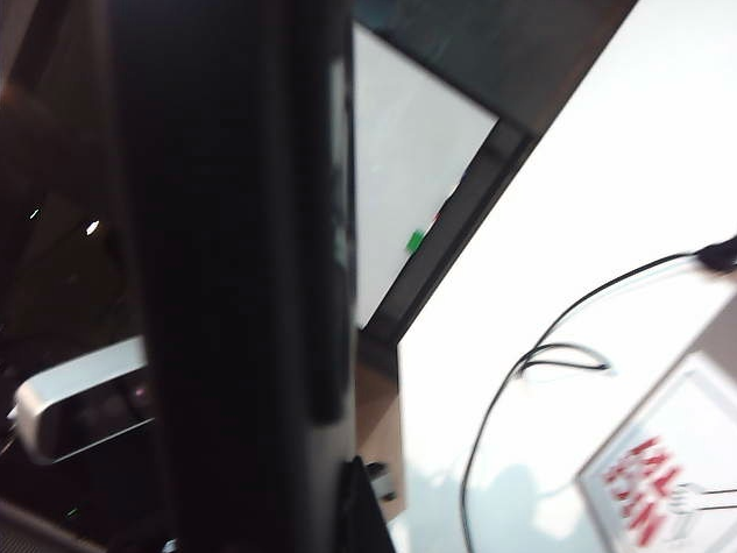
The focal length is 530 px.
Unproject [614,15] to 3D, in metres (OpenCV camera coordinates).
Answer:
(1.223, -1.298, 2.627)

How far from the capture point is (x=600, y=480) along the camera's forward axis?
0.28 metres

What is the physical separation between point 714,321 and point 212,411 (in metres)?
0.28

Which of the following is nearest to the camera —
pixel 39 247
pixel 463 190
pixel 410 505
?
pixel 410 505

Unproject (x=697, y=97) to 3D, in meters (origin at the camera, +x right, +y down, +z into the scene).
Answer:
(0.270, -0.147, 0.432)

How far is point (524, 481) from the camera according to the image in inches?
14.52

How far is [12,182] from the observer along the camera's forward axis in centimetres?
272.8

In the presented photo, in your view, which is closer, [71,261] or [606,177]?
[606,177]

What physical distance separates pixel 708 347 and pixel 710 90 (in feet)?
0.88

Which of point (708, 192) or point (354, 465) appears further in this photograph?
point (708, 192)

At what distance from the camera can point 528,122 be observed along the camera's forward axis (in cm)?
269.0

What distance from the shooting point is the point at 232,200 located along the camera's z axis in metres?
0.06

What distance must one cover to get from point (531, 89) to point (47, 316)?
282.2 centimetres

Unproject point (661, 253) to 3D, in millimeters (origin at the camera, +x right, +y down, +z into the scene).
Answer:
(204, -16, 367)

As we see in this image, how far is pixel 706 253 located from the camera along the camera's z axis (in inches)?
12.23

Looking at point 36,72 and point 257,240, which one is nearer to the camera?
point 257,240

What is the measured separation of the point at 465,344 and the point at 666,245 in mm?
269

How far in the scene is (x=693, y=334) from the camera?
0.30m

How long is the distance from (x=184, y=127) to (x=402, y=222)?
2399 mm

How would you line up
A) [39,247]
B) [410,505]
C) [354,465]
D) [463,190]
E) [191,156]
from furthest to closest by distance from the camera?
[39,247] → [463,190] → [410,505] → [354,465] → [191,156]

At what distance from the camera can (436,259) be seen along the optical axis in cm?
251.8

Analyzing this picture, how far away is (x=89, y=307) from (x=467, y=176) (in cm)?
211.7

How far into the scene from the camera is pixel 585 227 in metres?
0.49
